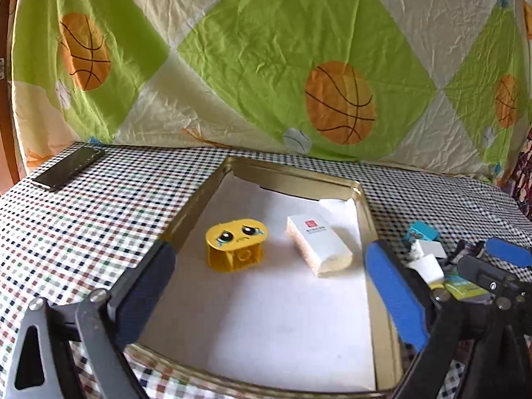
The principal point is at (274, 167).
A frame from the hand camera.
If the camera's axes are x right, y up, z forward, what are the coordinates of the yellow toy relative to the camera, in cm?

(-3.1, -6.4, 22.1)

